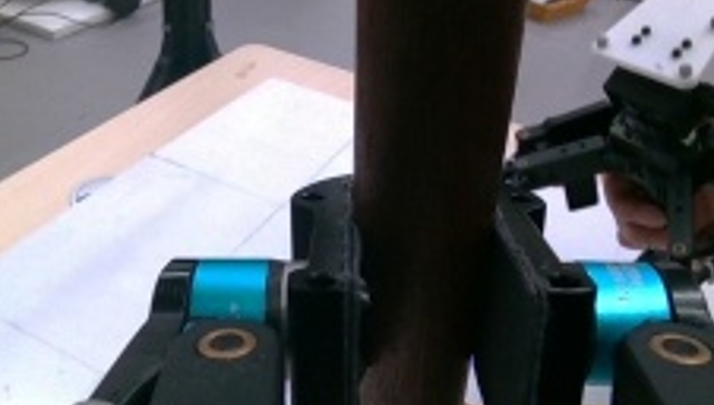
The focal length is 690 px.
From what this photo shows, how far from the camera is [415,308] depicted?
0.093 metres

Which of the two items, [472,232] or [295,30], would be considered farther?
[295,30]

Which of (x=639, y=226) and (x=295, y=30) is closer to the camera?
(x=639, y=226)

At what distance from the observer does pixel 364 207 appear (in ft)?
0.295

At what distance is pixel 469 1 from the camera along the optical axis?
0.243 feet

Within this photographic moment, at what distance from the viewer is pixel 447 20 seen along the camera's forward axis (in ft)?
0.246

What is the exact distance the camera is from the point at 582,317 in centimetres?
7.6

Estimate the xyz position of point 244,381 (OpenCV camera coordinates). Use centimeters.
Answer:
(-1.1, 1.7, 6.6)

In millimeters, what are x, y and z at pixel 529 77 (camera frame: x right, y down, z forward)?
(593, -431, 2378)

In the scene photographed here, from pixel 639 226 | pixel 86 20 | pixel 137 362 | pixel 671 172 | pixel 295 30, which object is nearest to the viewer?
pixel 137 362

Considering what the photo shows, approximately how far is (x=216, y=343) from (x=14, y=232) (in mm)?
487

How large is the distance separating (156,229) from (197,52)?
1.114 metres

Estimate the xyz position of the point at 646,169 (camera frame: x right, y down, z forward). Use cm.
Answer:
(14.9, -1.7, 35.7)

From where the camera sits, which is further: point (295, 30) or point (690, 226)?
point (295, 30)

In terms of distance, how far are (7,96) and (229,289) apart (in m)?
2.052

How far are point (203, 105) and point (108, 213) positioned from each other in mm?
210

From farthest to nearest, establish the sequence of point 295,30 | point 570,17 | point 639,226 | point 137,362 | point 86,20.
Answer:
point 570,17
point 295,30
point 86,20
point 639,226
point 137,362

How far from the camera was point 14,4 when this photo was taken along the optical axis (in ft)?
7.497

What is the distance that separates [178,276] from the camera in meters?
0.085

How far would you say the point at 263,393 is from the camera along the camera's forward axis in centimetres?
6.4

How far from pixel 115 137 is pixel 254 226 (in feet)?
0.635

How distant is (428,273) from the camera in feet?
0.296
